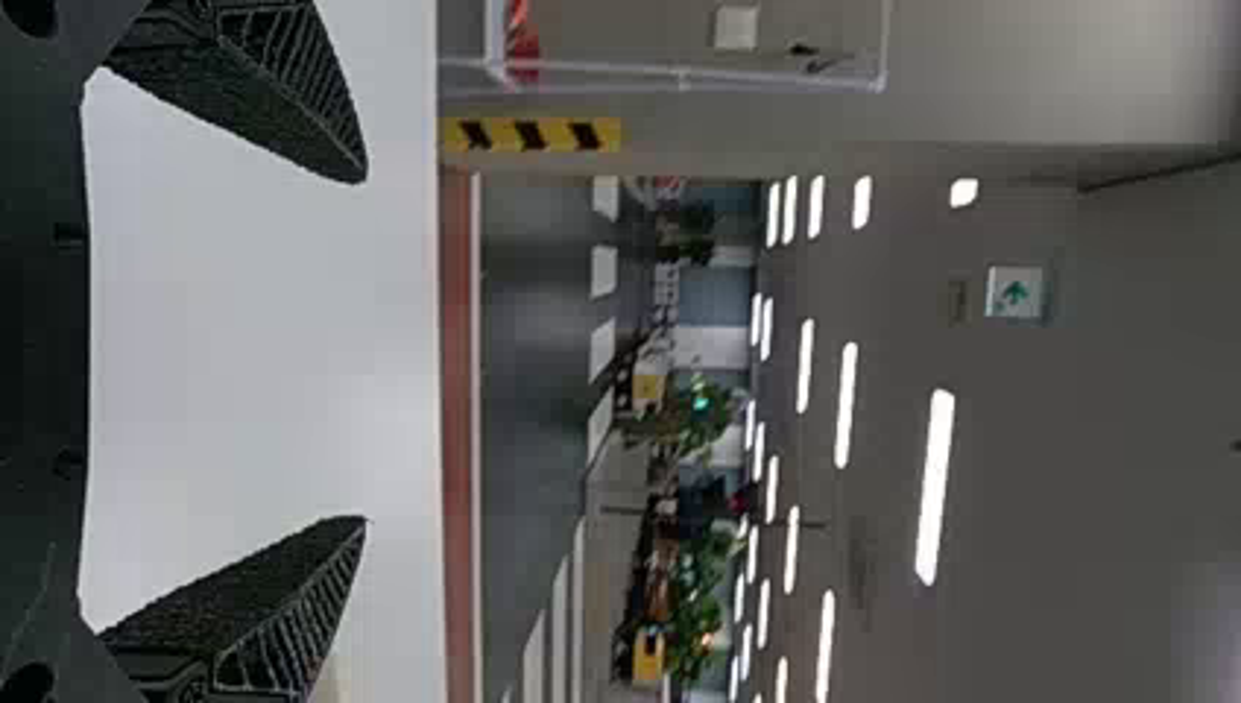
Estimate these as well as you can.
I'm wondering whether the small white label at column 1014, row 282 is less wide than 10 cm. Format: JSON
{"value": false}
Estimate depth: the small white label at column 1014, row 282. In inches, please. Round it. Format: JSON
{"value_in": 114}
